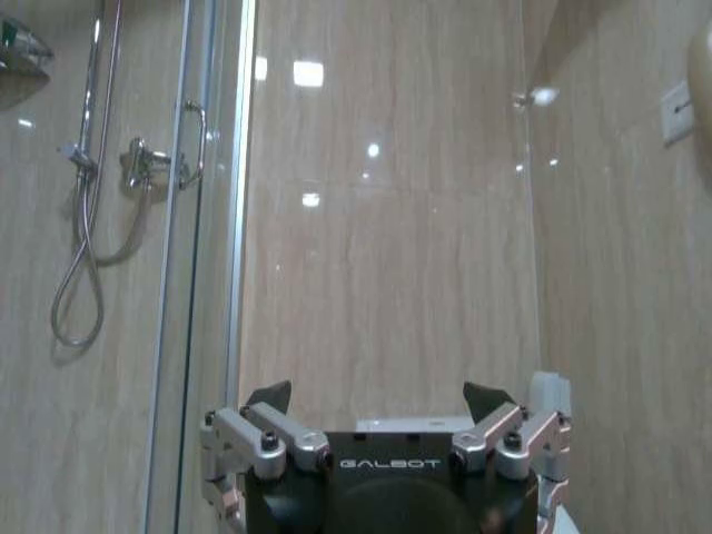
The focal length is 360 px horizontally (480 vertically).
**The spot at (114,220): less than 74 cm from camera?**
No

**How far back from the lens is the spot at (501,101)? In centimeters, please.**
139.9 cm

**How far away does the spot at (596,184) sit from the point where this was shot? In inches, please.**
41.4 in

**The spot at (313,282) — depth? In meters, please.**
1.219 m

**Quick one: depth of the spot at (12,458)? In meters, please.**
1.007 m

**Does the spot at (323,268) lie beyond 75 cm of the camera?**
Yes

